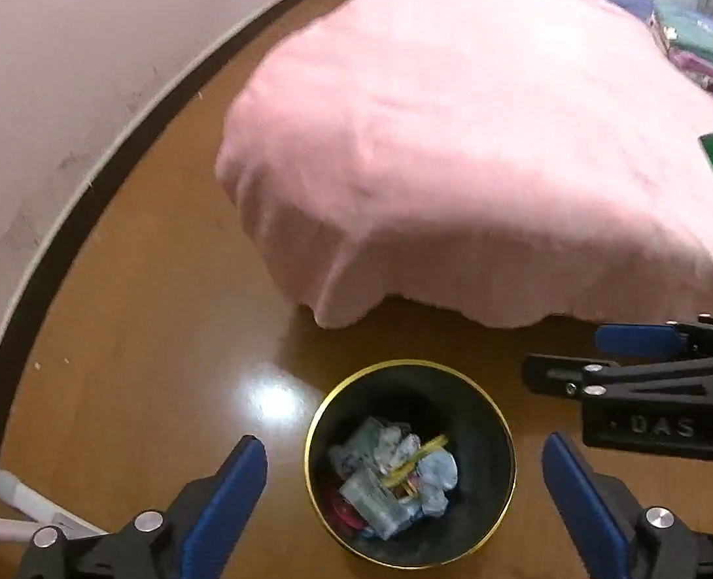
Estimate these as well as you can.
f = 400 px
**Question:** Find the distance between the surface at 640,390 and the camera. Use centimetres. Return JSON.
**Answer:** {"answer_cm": 10}

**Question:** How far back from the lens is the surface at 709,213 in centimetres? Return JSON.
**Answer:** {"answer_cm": 47}

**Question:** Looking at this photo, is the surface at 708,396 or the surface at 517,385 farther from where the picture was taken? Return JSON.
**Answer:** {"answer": "surface at 517,385"}

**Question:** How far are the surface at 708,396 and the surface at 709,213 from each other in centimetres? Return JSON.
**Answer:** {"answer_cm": 64}

